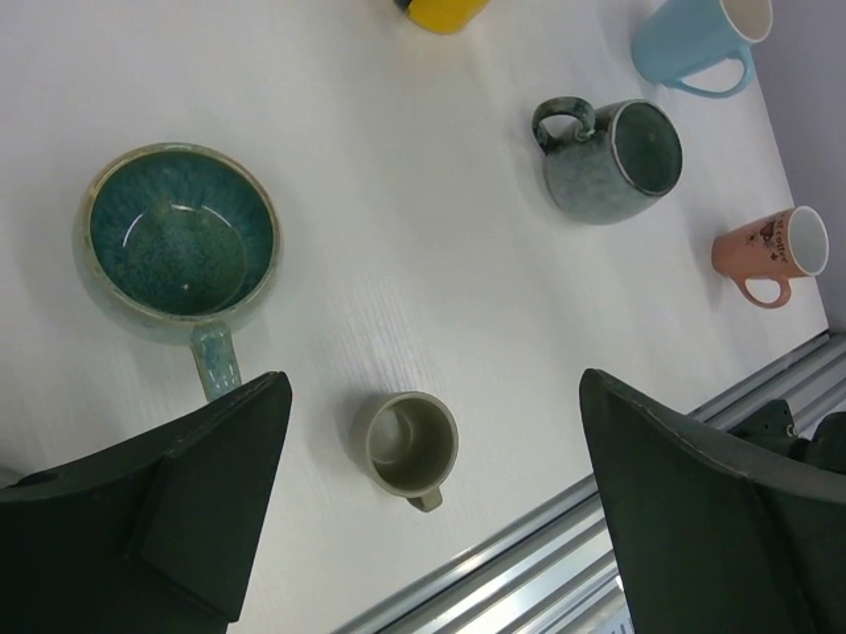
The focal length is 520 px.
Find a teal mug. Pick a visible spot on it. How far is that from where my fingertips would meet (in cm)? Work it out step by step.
Where the fingertips would meet: pixel (433, 384), depth: about 14.9 cm
Teal mug: pixel (177, 238), depth: about 31.9 cm
Ahead = object depth - fingertip depth = 31.9 - 14.9 = 17.0 cm
Right of the fingertips: about -15.8 cm
Down from the fingertips: about -6.9 cm
Total distance = sqrt(ahead^2 + right^2 + down^2) = sqrt(17.0^2 + (-15.8)^2 + (-6.9)^2) = 24.2 cm
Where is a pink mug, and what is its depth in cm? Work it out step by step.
Position in the image: (780, 247)
Opposite edges: (758, 221), (790, 296)
Span in pixels = sqrt((790 - 758)^2 + (296 - 221)^2) = 82 px
True span: about 8.1 cm
Distance from the camera = focal length * true span / span in pixels = 520 * 8.1 / 82 = 51.4 cm
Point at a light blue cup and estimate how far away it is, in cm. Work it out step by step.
Position in the image: (689, 36)
Opposite edges: (632, 49), (750, 49)
Span in pixels = 750 - 632 = 118 px
True span: about 11.0 cm
Distance from the camera = focal length * true span / span in pixels = 520 * 11.0 / 118 = 48.5 cm
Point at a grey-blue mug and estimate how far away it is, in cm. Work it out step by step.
Position in the image: (615, 159)
Opposite edges: (544, 170), (677, 137)
Span in pixels = sqrt((677 - 544)^2 + (170 - 137)^2) = 137 px
True span: about 11.1 cm
Distance from the camera = focal length * true span / span in pixels = 520 * 11.1 / 137 = 42.1 cm
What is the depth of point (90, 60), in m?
0.315
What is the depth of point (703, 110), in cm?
58.5
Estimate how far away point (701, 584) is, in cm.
8.2
